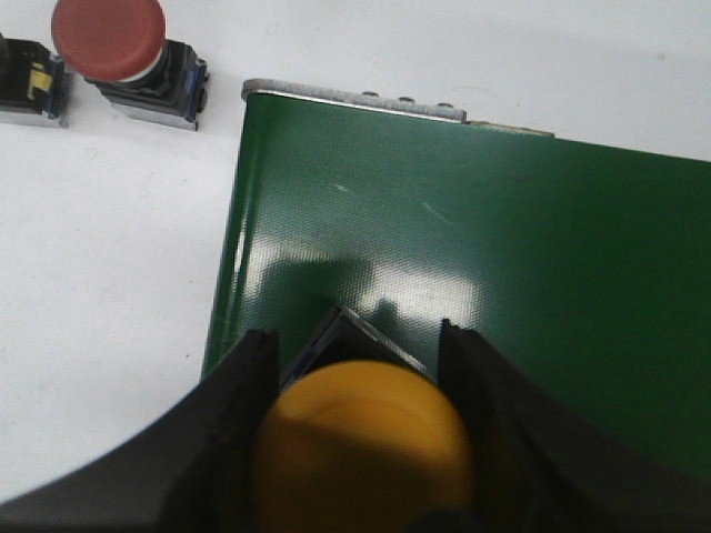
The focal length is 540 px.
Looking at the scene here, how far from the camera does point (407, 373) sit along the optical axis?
10.7 cm

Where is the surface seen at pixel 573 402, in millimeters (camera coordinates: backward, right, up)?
(-189, 75, -55)

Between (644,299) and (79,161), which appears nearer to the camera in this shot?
(644,299)

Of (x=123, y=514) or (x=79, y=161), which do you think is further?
(x=79, y=161)

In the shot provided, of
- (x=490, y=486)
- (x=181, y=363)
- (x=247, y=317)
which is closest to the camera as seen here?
(x=490, y=486)

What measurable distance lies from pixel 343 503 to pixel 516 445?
0.033 m

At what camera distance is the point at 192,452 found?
0.240 feet

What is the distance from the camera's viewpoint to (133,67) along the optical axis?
19.0 cm

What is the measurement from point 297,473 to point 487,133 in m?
0.139

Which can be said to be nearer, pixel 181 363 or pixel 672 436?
pixel 672 436

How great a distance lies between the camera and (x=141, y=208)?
258 millimetres

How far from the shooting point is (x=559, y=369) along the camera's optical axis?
19.0cm

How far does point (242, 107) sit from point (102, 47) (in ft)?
0.273

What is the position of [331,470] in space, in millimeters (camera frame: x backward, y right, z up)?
(-96, -4, -40)

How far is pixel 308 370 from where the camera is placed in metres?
0.157

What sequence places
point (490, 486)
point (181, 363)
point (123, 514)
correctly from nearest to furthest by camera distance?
point (123, 514)
point (490, 486)
point (181, 363)

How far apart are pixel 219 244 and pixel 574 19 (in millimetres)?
209

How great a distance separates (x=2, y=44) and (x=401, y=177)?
159mm

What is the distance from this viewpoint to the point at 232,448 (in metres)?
0.087

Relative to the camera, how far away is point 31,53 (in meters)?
0.224

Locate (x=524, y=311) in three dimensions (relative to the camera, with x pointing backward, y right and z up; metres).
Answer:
(-0.191, 0.059, -0.024)

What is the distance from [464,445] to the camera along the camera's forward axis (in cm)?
10.1
